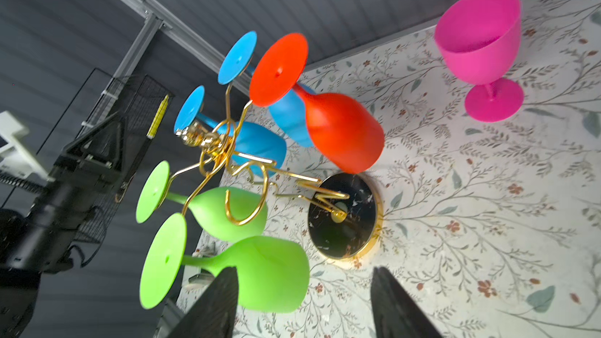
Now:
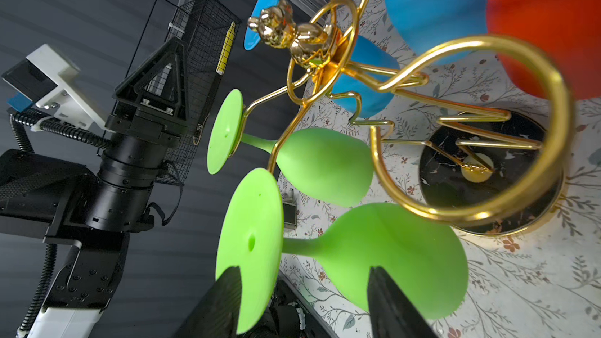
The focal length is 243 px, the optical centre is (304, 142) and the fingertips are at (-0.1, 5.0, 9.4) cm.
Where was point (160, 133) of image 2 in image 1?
[96, 182]
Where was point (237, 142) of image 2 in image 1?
[163, 198]
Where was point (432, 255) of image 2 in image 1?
[283, 264]
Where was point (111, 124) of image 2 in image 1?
[54, 173]
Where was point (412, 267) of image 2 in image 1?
[269, 272]
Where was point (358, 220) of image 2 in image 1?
[241, 245]
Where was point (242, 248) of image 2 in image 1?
[161, 262]
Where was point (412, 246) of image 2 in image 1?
[270, 259]
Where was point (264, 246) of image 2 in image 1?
[173, 256]
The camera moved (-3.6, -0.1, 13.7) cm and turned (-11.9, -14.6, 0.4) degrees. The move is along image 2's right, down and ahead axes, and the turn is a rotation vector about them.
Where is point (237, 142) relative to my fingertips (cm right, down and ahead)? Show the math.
In image 1: (163, 198)
Lens distortion: small
With the camera's turn undone = (163, 198) rotated by (11.9, 14.6, -0.4) degrees = (239, 144)
Shift in x = 239 − 237 = 2 px, too small to triangulate
Depth by eye ≈ 20.2 cm
Right of the camera = (x − centre x) × depth / focal length = (237 − 304) × 20.2 / 243 = -5.6 cm
Down from the camera = (y − centre y) × depth / focal length = (142 − 142) × 20.2 / 243 = 0.0 cm
From the fingertips = (right, down, depth) − fingertips = (-5.6, 0.0, 20.2) − (-0.1, 5.0, 9.4) = (-5.5, -5.0, 10.8) cm
Between the fingers? no
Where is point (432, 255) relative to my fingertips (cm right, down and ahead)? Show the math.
In image 1: (283, 264)
Lens distortion: small
With the camera's turn undone = (283, 264) rotated by (11.9, 14.6, -0.4) degrees = (345, 207)
Shift in x = 345 − 432 = -87 px
Pixels from centre = 345 − 304 = 41 px
Depth = (focal length × move right − pixels from centre × move ahead) / shift = (243 × (-3.6) − 41 × 13.7) / (-87) = (-874.8 − 561.7) / (-87) = -1436.5 / (-87) = 16.5 cm
Right of the camera ≈ 8.7 cm
Down from the camera ≈ 7.2 cm
From the fingertips = (right, down, depth) − fingertips = (8.7, 7.2, 16.5) − (-0.1, 5.0, 9.4) = (8.8, 2.2, 7.1) cm
Between the fingers? no
